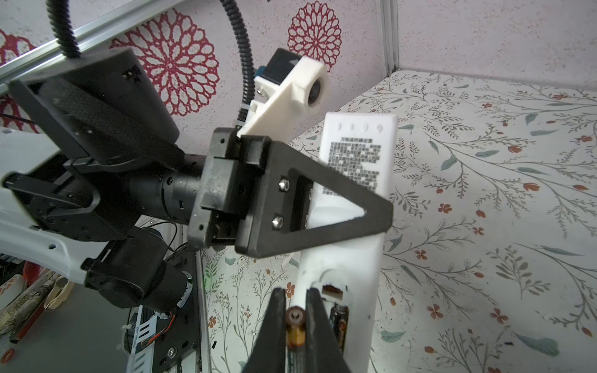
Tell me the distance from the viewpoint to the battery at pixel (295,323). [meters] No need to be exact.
Looks like 0.08 m.
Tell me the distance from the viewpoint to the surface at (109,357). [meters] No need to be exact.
Looks like 0.34 m.
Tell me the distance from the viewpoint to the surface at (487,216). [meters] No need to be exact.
Looks like 0.27 m.
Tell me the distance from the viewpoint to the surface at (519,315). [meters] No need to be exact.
Looks like 0.20 m.
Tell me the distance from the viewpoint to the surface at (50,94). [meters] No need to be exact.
Looks like 0.10 m.
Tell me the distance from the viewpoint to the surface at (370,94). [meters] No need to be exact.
Looks like 0.60 m.
